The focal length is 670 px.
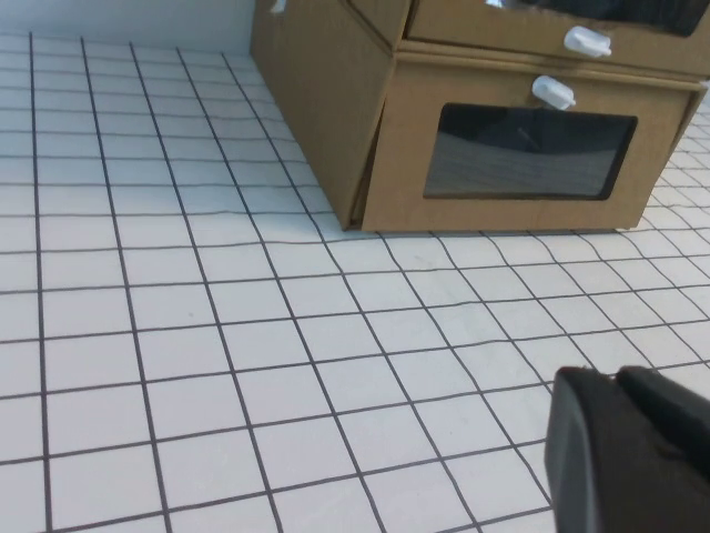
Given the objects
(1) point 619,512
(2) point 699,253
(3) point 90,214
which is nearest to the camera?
(1) point 619,512

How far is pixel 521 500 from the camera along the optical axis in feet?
1.143

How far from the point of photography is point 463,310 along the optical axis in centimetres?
46.6

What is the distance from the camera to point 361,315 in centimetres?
43.7

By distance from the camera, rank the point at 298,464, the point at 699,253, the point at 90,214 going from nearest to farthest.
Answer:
the point at 298,464 → the point at 90,214 → the point at 699,253

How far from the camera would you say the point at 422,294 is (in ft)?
1.544

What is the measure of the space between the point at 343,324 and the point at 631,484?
347mm

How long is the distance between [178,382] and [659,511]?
12.23 inches

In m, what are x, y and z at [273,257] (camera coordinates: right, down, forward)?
(-0.051, -0.013, 0.465)

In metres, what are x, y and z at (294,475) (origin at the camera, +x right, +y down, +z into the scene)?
(-0.026, 0.097, 0.329)

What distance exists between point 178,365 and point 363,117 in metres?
0.220

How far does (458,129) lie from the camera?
48.8cm

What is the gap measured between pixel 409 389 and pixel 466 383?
1.51 inches

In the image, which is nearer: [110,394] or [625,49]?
[110,394]

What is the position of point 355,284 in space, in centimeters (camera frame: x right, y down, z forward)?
(0.5, 0.6, 46.1)

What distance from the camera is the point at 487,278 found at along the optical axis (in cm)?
50.6

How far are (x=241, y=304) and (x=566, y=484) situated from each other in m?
0.330

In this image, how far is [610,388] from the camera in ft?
0.349

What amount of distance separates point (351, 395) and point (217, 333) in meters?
0.086

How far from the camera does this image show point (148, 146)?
54.5 centimetres

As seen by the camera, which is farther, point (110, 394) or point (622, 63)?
point (622, 63)

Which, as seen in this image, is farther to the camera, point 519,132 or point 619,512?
point 519,132

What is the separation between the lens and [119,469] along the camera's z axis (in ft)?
1.016
